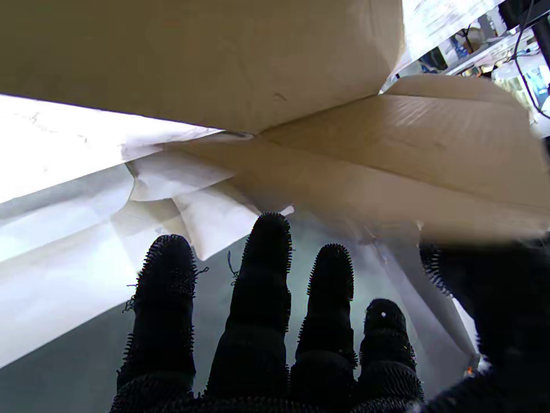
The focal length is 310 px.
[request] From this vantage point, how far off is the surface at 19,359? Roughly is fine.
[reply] About 48 centimeters
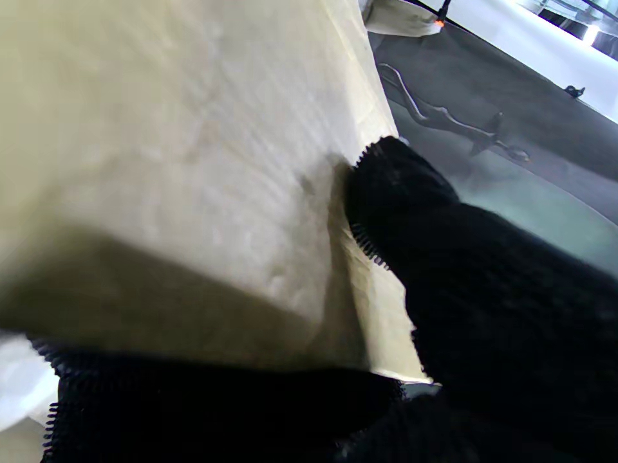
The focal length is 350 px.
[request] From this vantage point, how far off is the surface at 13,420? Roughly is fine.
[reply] About 47 centimeters
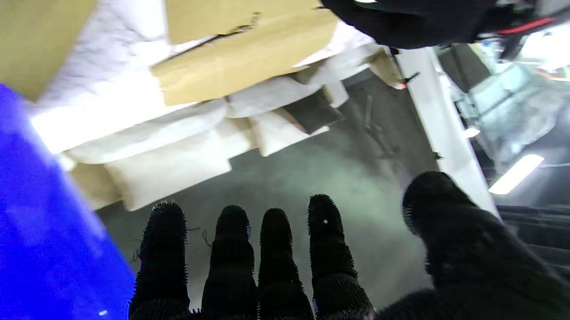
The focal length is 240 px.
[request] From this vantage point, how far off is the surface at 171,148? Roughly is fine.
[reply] About 73 centimeters
